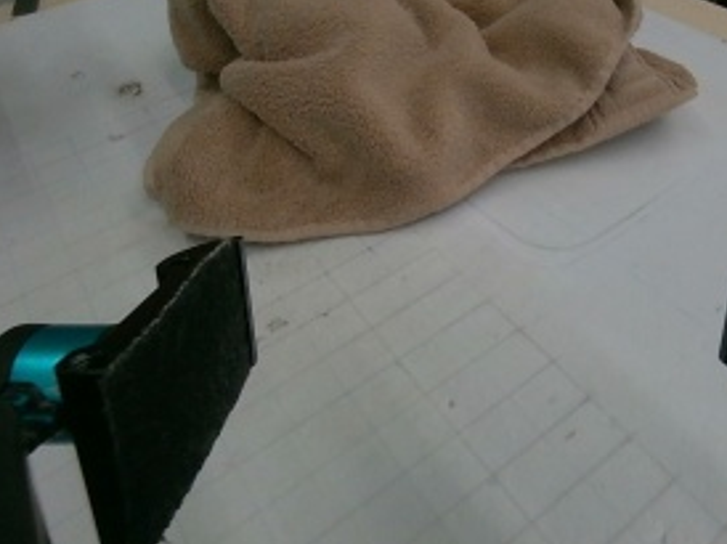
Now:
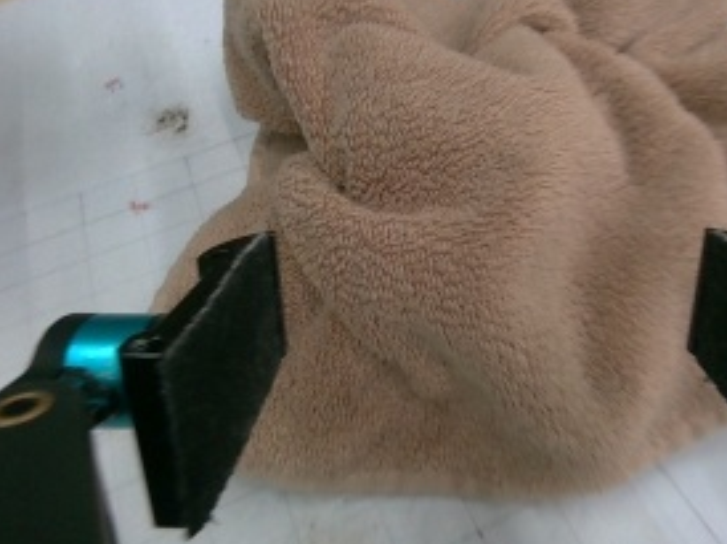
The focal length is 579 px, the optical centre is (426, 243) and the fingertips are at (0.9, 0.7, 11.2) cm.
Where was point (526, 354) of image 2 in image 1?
[372, 113]
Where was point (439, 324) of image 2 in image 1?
[325, 106]
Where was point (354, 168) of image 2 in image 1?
[268, 46]
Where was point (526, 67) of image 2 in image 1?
out of view
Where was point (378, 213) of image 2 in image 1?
[284, 61]
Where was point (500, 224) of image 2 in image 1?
[349, 51]
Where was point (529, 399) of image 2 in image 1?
[378, 139]
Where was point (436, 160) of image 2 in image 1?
[313, 30]
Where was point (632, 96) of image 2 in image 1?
[424, 4]
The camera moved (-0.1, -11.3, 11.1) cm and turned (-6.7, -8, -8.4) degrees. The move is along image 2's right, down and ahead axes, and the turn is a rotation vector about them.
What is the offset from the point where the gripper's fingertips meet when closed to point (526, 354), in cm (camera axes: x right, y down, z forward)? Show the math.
In image 1: (372, 113)
Lens distortion: small
Corrected for the turn = (372, 113) rotated by (6.7, 8, 8.4) degrees = (478, 39)
Parallax in y = 39 - 354 = -315 px
Pixels from centre = 39 - 243 = -204 px
Depth = (focal length * move down - pixels from centre * move ahead) / parallax = (579 * (-11.3) - (-204) * 11.1) / (-315) = (-6542.7 - (-2264.4)) / (-315) = -4278.3 / (-315) = 13.6 cm
Right of the camera = (x - centre x) * depth / focal length = (526 - 426) * 13.6 / 579 = 2.3 cm
Down from the camera = (y - centre y) * depth / focal length = (354 - 243) * 13.6 / 579 = 2.6 cm
Offset = (right, down, depth) - fingertips = (2.3, 2.6, 13.6) - (0.9, 0.7, 11.2) = (1.4, 1.9, 2.4) cm
Between the fingers? no
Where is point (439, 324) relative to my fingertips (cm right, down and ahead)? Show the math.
In image 1: (325, 106)
Lens distortion: small
Corrected for the turn = (325, 106) rotated by (6.7, 8, 8.4) degrees = (431, 27)
Parallax in y = 27 - 324 = -297 px
Pixels from centre = 27 - 243 = -216 px
Depth = (focal length * move down - pixels from centre * move ahead) / parallax = (579 * (-11.3) - (-216) * 11.1) / (-297) = (-6542.7 - (-2397.6)) / (-297) = -4145.1 / (-297) = 14.0 cm
Right of the camera = (x - centre x) * depth / focal length = (439 - 426) * 14.0 / 579 = 0.3 cm
Down from the camera = (y - centre y) * depth / focal length = (324 - 243) * 14.0 / 579 = 2.0 cm
Offset = (right, down, depth) - fingertips = (0.3, 2.0, 14.0) - (0.9, 0.7, 11.2) = (-0.6, 1.3, 2.8) cm
Between the fingers? no
